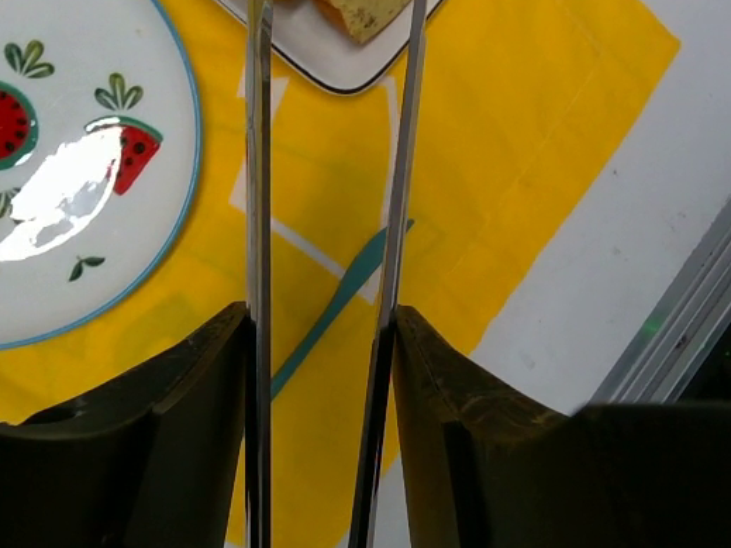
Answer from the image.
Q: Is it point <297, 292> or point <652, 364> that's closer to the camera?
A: point <297, 292>
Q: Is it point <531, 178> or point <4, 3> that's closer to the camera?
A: point <4, 3>
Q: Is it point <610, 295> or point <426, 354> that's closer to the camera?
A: point <426, 354>
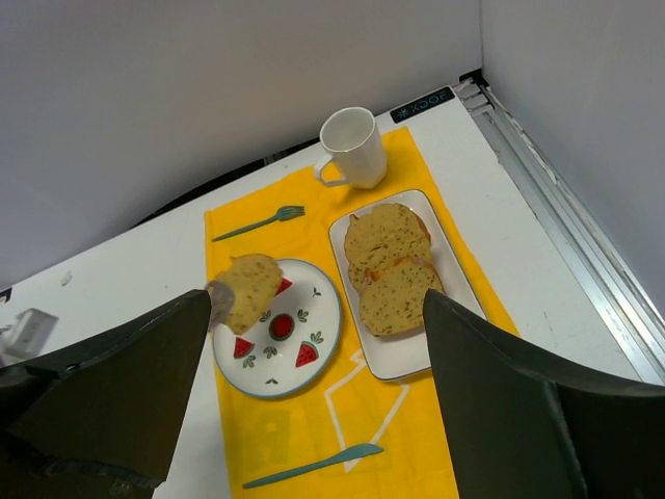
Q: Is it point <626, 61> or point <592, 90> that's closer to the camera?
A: point <626, 61>
